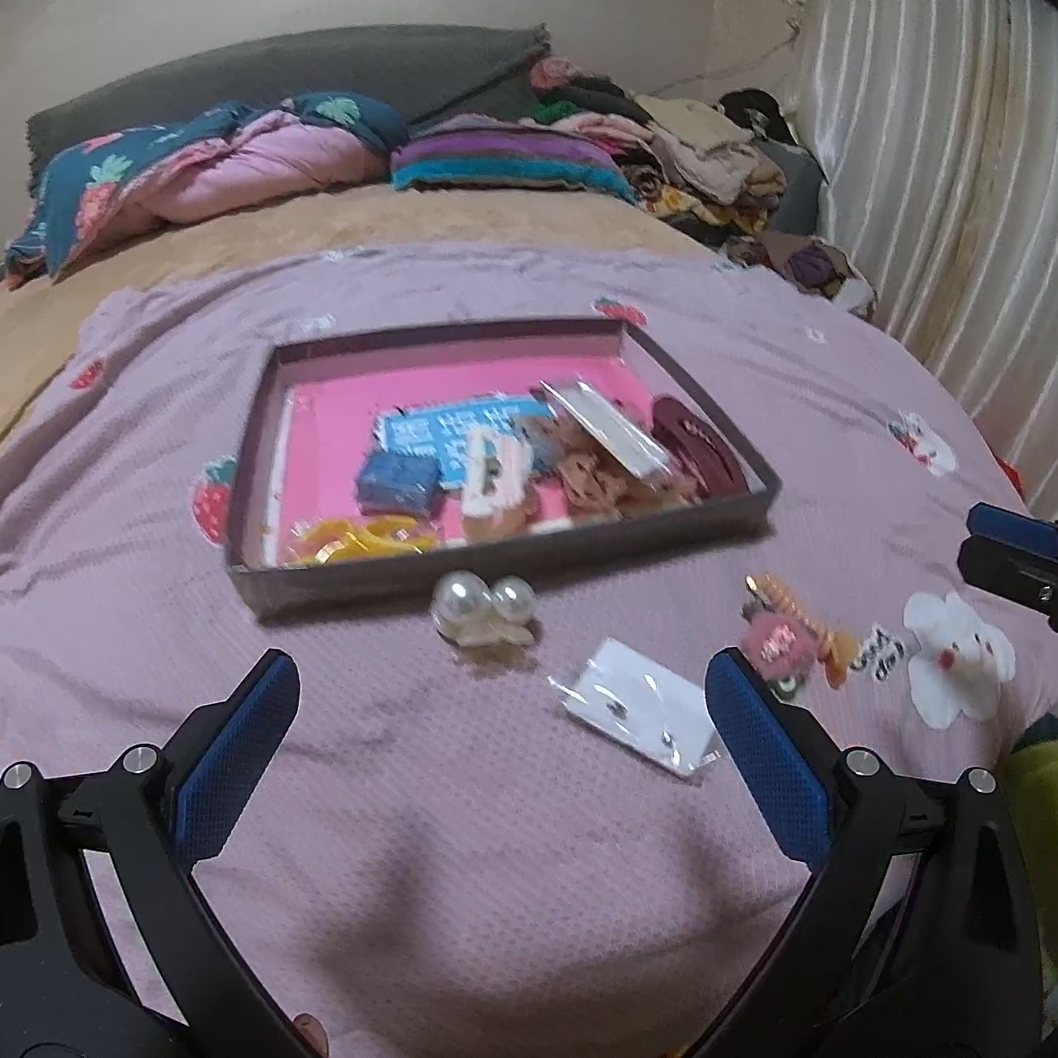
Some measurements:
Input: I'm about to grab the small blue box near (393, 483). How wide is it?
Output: 0.045 m
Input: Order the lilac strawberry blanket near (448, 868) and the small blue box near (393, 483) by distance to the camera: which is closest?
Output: the lilac strawberry blanket
